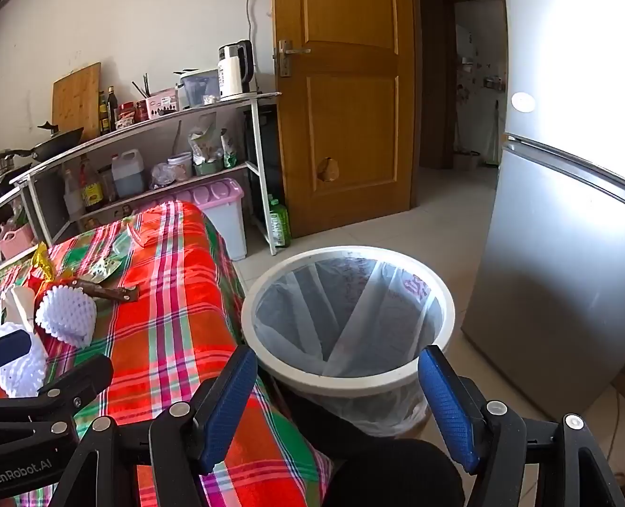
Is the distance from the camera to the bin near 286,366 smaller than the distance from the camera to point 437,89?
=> Yep
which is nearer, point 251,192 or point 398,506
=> It's point 398,506.
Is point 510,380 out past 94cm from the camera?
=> Nope
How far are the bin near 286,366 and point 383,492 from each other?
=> Straight line: 14.0cm.
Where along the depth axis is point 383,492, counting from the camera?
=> Maybe 16.8cm.
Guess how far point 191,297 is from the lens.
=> About 27.0cm.
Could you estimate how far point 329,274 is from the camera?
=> The camera is 42.6cm from point 329,274.
